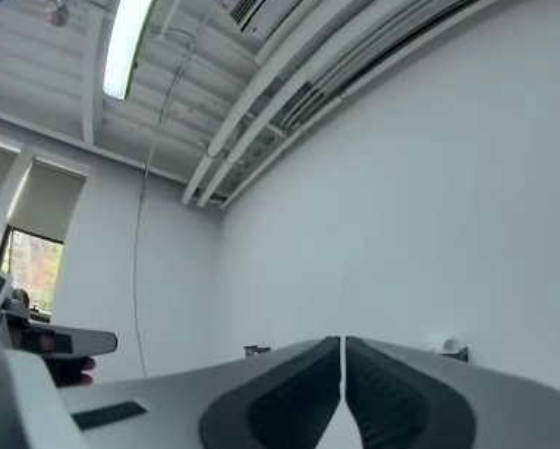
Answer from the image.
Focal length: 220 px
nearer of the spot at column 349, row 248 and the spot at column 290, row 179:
the spot at column 349, row 248
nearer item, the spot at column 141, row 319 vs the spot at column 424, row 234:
the spot at column 424, row 234
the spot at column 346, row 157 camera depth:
44.4 inches
